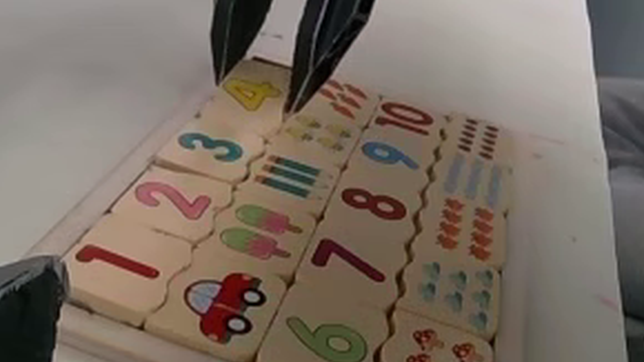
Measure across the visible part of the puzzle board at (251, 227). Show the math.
Actual size ≈ 12.9 cm
Endpoints: (106, 178), (522, 320)
Size in pixels = √((522 - 106)² + (320 - 178)²) = 440 px
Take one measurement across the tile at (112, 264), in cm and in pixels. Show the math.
Actual size ≈ 2.6 cm
Endpoints: (75, 248), (164, 287)
Size in pixels = √((164 - 75)² + (287 - 248)²) = 97 px
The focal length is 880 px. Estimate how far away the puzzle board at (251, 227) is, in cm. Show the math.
Depth = focal length · actual size / size in pixels = 880 · 12.9 / 440 = 25.8 cm
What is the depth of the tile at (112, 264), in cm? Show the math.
Depth = focal length · actual size / size in pixels = 880 · 2.6 / 97 = 23.6 cm
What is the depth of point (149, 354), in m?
0.20
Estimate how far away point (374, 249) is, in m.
0.26
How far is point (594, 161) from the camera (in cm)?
36.4
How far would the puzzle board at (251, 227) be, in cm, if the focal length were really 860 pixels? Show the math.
Depth = focal length · actual size / size in pixels = 860 · 12.9 / 440 = 25.2 cm
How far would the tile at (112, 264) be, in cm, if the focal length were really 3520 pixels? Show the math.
Depth = focal length · actual size / size in pixels = 3520 · 2.6 / 97 = 94.4 cm
